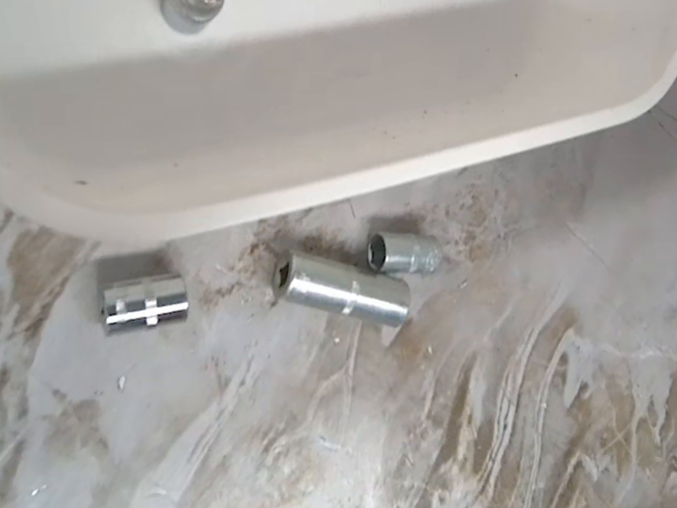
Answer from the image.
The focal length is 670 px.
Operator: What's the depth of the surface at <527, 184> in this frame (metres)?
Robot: 0.280
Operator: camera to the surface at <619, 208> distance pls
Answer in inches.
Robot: 12.0
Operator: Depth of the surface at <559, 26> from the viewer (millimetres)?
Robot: 265
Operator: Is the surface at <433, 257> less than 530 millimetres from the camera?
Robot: yes
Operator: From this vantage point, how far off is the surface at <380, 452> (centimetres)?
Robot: 25.3
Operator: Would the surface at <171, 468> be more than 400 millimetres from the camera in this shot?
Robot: no
